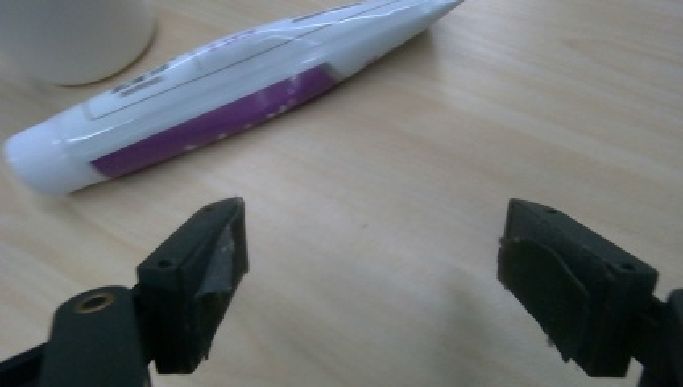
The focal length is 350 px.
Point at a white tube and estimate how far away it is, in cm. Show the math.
Location: (235, 83)
Endpoints: (217, 41), (253, 124)
Span in pixels = √((253 − 217)² + (124 − 41)²) = 90 px
Real span ≈ 3.5 cm
Depth = focal length × real span ÷ span in pixels = 350 × 3.5 ÷ 90 = 13.6 cm
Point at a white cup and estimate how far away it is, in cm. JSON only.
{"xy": [71, 41], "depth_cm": 15.4}
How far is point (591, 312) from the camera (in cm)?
6.7
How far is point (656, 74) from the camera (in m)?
0.155
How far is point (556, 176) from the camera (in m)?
0.137
